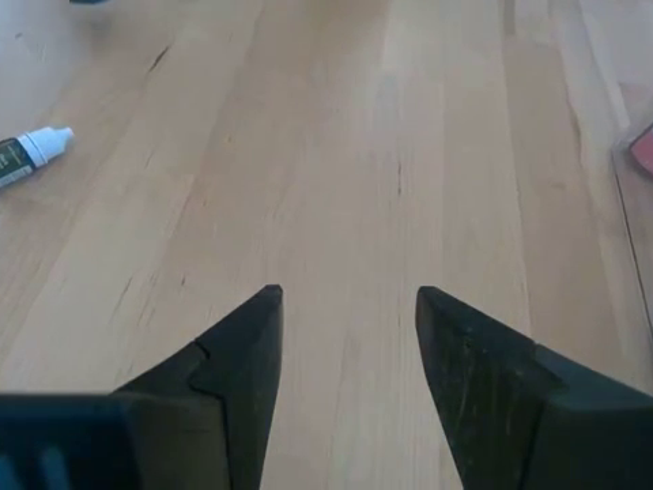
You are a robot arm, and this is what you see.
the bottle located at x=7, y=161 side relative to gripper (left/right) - left
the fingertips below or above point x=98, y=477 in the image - above
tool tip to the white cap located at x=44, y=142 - 0.19 metres
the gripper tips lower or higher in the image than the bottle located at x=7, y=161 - lower
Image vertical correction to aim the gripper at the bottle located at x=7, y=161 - up
